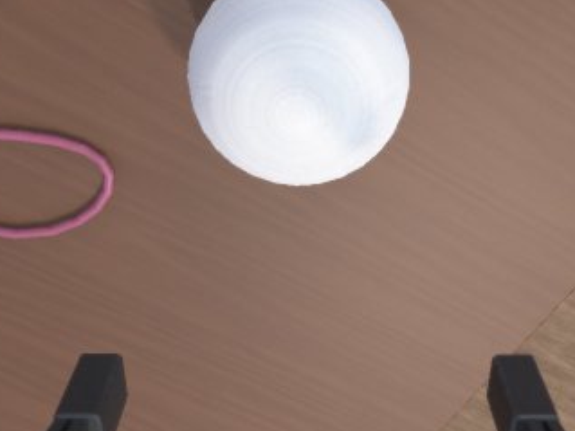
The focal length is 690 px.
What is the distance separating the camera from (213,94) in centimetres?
18.6

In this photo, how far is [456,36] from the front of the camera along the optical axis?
0.765ft

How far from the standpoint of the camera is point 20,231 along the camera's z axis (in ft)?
0.902

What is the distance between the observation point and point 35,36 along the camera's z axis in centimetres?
23.9

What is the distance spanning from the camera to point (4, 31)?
0.238 meters
